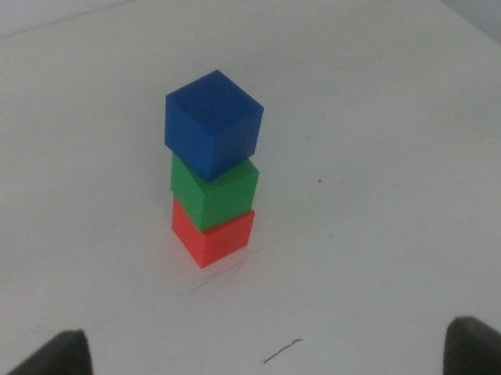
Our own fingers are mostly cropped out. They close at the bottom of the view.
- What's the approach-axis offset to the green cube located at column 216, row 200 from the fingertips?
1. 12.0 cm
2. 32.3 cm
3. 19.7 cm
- 2.
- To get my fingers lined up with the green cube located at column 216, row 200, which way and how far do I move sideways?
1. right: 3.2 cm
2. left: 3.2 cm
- 2.
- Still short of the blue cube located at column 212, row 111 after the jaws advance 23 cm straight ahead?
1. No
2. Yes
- 2.
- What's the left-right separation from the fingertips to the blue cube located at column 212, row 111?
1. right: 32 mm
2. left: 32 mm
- 2.
